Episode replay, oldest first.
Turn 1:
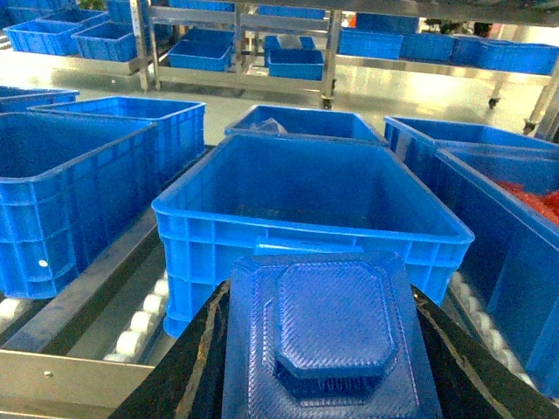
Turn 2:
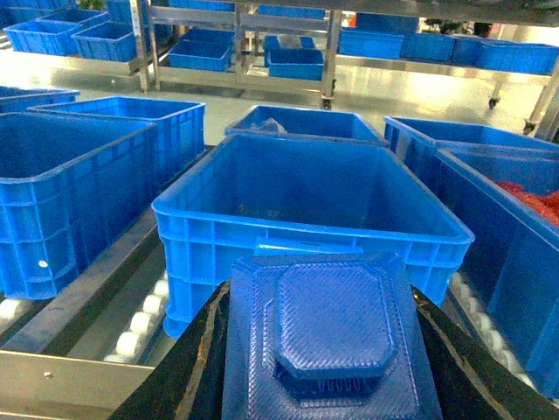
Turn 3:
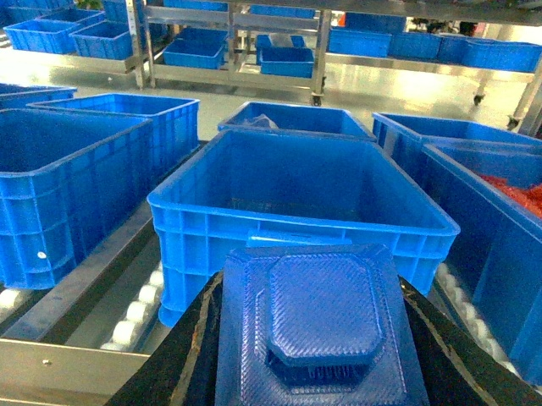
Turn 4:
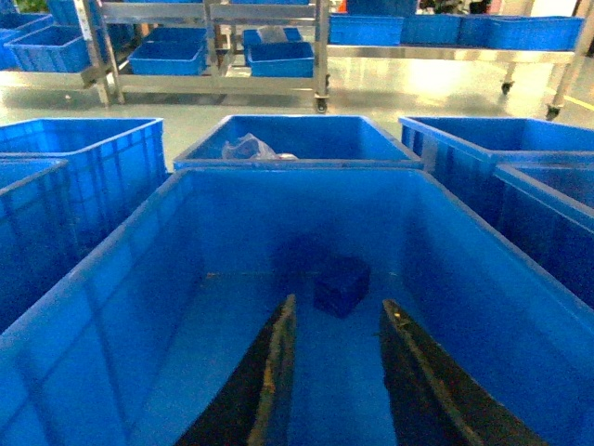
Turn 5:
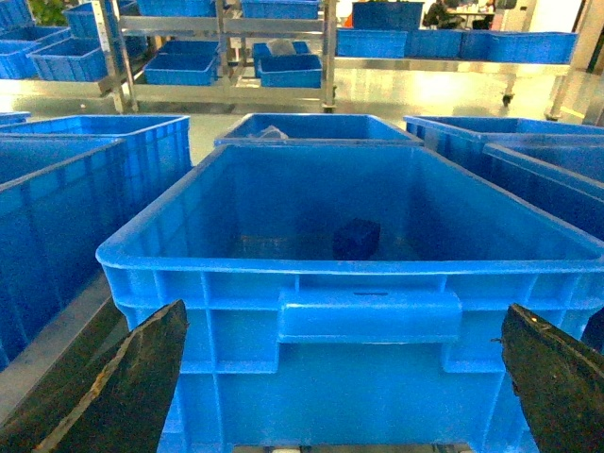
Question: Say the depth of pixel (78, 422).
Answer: 6.4 cm.

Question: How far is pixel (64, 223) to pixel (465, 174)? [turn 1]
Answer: 61.3 cm.

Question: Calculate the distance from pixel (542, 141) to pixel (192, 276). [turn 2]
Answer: 97.0 cm.

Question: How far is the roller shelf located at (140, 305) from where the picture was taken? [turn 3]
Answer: 44.5 cm.

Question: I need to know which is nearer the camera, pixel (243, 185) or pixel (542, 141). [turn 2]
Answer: Pixel (243, 185).

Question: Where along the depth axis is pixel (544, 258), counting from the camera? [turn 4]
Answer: 42.4 cm.

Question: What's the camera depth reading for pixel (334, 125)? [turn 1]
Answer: 112.3 cm.

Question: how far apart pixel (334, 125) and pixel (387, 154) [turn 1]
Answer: 47.6 cm.

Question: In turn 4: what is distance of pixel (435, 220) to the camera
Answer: 42.6 cm.

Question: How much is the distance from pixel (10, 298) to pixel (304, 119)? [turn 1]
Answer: 89.7 cm.

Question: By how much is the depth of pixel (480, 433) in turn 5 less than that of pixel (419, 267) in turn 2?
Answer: 7.9 cm.

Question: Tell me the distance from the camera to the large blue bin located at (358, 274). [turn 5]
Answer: 21.2 cm.

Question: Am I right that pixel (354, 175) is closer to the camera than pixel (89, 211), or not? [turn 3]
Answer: No.

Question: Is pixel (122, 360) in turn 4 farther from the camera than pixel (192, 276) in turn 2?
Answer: No.

